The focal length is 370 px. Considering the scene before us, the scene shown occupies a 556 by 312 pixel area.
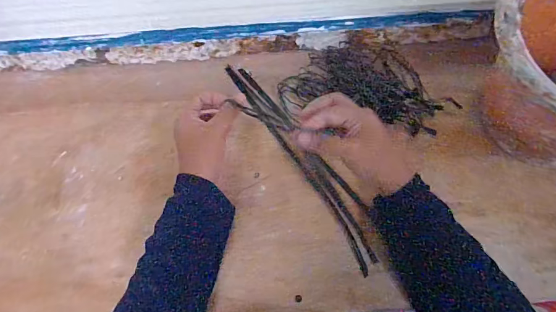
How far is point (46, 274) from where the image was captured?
1.406 feet

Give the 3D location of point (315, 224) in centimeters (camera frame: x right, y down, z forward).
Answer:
(4.4, 8.2, 44.1)

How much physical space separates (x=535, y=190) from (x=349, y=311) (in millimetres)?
258

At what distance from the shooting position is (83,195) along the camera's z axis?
0.466 metres

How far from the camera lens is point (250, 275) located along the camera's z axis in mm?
418

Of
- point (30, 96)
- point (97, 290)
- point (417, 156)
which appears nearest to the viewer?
point (97, 290)

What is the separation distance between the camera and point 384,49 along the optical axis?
54.9cm

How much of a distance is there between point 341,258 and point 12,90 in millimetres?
515

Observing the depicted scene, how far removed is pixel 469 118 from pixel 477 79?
0.175ft

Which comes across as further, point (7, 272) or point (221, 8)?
point (221, 8)

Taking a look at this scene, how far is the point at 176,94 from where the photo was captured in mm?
528

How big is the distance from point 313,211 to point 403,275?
12.0 centimetres

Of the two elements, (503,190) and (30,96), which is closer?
(503,190)

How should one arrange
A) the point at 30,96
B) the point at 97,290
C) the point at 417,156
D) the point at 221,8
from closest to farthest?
the point at 97,290
the point at 417,156
the point at 30,96
the point at 221,8

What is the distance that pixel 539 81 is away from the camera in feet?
1.101

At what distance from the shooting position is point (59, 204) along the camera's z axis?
1.516 feet

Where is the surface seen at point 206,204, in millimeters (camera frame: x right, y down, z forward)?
(-79, 53, 410)

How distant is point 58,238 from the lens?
0.444 metres

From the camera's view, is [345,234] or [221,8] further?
[221,8]

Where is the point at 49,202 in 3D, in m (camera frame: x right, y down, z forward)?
(-0.285, 0.058, 0.463)

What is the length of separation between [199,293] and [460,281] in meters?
0.270

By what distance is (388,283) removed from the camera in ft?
1.330

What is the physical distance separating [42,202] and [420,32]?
0.559 metres
